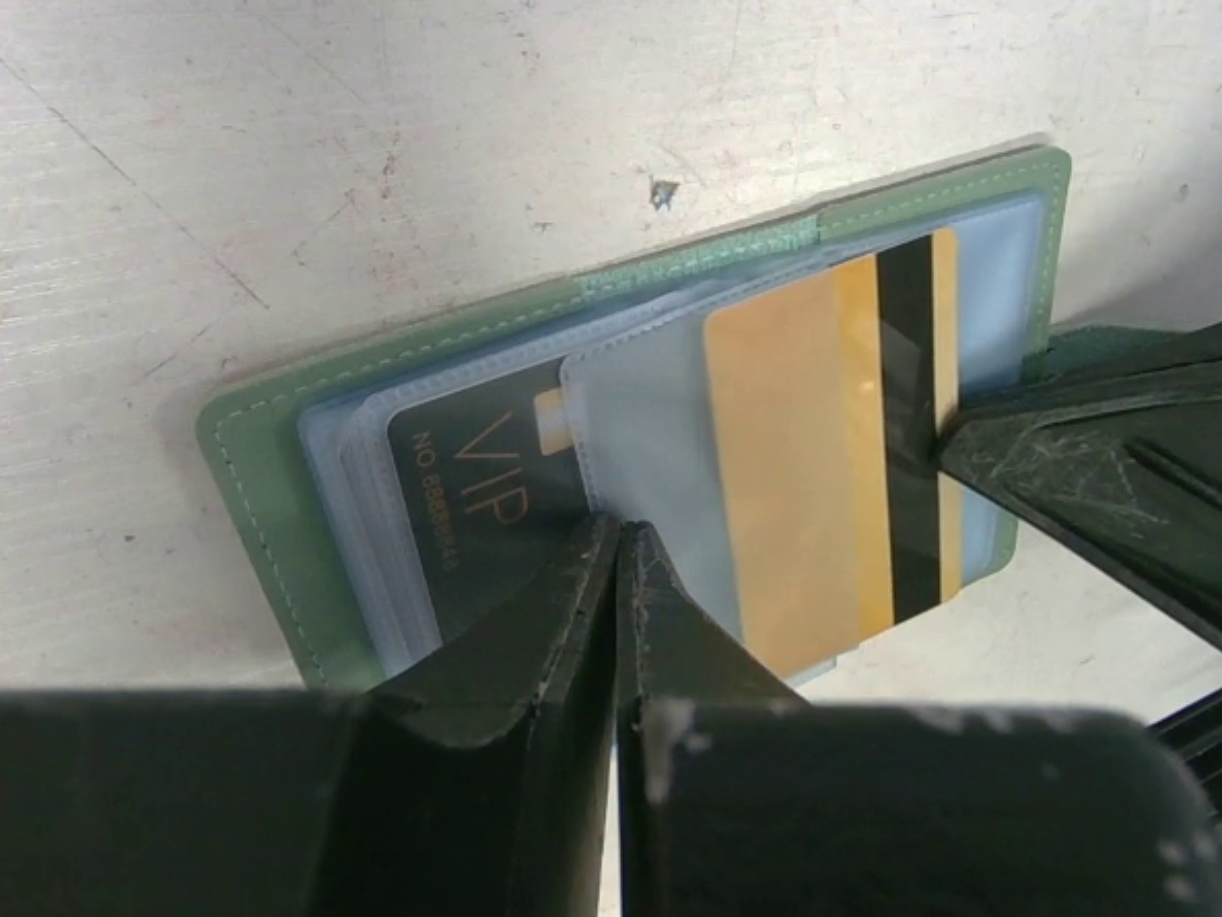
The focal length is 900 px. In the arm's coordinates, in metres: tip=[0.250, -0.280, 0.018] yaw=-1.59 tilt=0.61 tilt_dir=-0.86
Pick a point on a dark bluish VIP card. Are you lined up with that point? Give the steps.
Dark bluish VIP card: pixel (485, 458)
Spot straight below the gripper: (585, 498)
Offset right in the picture ≈ -0.018 m
Offset up in the picture ≈ 0.017 m
Picture right, in the arm's axes = (cos(yaw), sin(yaw)) = (cos(-1.59), sin(-1.59)) = (-0.019, -1.000)
Picture up, in the arm's axes = (-sin(yaw), cos(yaw)) = (1.000, -0.019)
Move = offset right × picture right + offset up × picture up = -0.018 × (-0.019, -1.000) + 0.017 × (1.000, -0.019) = (0.017, 0.018) m
Target = tip + move = (0.250, -0.280) + (0.017, 0.018) = (0.267, -0.262) m
Length of the move = √(0.017² + 0.018²) = 0.025 m
Lined up (within 0.02 m)? 0.025 ≥ 0.02, so no
